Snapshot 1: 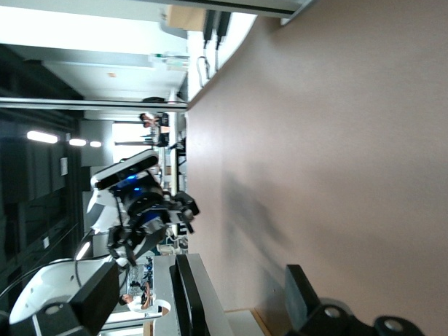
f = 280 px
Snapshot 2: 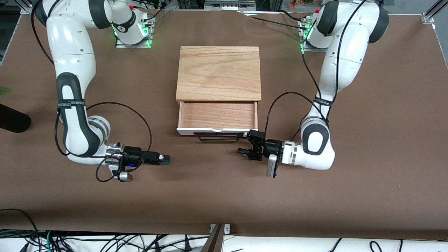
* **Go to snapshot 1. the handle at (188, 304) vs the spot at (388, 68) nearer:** the spot at (388, 68)
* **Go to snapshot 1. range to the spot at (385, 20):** 22.4 cm
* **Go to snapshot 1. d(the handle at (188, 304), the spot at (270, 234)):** 22.3 cm
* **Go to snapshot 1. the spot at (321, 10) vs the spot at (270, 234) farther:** the spot at (270, 234)
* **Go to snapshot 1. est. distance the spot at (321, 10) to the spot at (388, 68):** 12.9 cm
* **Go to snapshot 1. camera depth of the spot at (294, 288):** 12.7 cm
